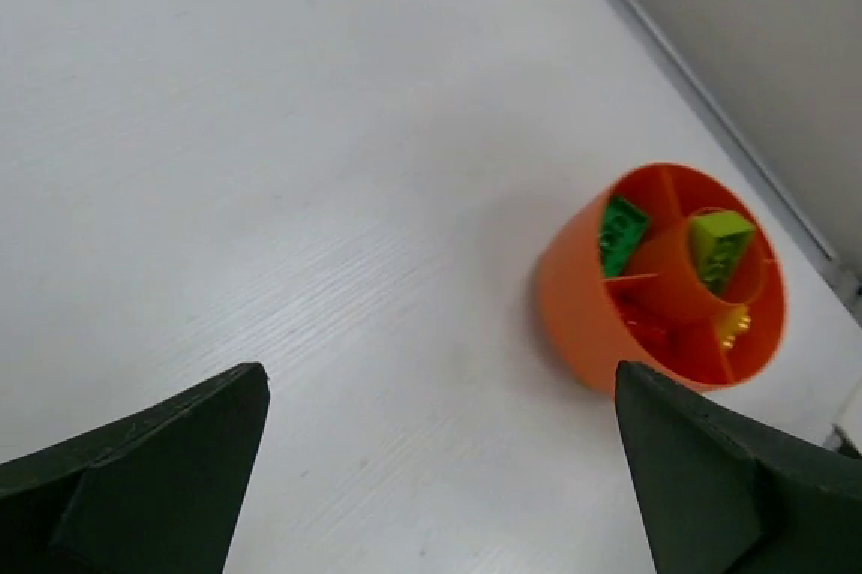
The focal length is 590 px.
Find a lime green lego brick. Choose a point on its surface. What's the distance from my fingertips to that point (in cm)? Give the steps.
Where the fingertips would meet: at (436, 375), depth: about 14.9 cm
Lime green lego brick: at (720, 236), depth: about 33.2 cm
Ahead = object depth - fingertip depth = 33.2 - 14.9 = 18.3 cm
Right of the fingertips: about 15.4 cm
Down from the fingertips: about -5.9 cm
Total distance = sqrt(ahead^2 + right^2 + down^2) = sqrt(18.3^2 + 15.4^2 + (-5.9)^2) = 24.6 cm
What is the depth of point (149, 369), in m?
0.325
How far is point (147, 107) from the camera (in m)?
0.368
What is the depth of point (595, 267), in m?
0.341
